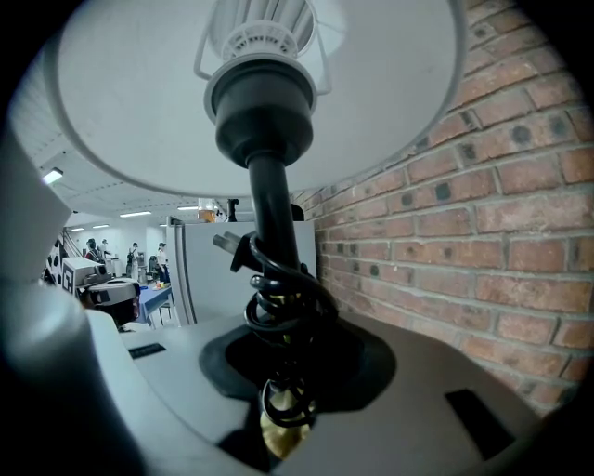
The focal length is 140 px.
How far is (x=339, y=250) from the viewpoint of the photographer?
1.755 ft

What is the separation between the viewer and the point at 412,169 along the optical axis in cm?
24.5

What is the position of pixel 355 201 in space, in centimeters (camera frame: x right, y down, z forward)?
(18.8, -12.1, 43.3)

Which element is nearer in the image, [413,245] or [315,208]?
[413,245]

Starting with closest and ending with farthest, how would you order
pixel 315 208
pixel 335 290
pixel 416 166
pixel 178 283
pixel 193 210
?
pixel 416 166
pixel 178 283
pixel 335 290
pixel 315 208
pixel 193 210

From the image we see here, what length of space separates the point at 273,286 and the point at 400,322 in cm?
39.5

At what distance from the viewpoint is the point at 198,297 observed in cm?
40.0

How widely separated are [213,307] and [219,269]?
14.1cm

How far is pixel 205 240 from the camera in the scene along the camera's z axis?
1.376ft

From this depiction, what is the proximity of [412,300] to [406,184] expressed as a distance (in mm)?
272

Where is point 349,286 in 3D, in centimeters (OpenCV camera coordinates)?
(18.6, 17.8, 48.1)

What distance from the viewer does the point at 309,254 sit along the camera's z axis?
56.7 cm

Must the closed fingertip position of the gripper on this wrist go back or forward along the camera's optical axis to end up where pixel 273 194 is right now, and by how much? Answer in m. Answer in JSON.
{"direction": "back", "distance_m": 0.038}

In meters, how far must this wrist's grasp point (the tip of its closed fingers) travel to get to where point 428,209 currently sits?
0.32

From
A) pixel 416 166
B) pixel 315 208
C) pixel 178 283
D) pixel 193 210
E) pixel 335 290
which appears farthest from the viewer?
pixel 193 210

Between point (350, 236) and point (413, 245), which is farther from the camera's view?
point (350, 236)

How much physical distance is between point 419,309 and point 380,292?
12.0 cm

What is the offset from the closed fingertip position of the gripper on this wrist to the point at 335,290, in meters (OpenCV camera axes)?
(0.164, 0.170, 0.460)

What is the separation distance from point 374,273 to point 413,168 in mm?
293

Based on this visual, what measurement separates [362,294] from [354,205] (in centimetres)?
29.4

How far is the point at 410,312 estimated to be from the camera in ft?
0.85

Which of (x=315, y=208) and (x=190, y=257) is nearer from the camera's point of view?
(x=190, y=257)

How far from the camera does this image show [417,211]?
251mm

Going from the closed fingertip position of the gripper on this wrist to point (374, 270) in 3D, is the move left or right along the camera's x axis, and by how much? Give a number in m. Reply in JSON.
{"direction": "right", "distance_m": 0.228}

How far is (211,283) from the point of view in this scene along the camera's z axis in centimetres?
42.1

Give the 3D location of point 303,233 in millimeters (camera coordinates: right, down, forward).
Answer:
(17, -18, 558)

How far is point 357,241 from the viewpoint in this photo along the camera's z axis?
43.8cm
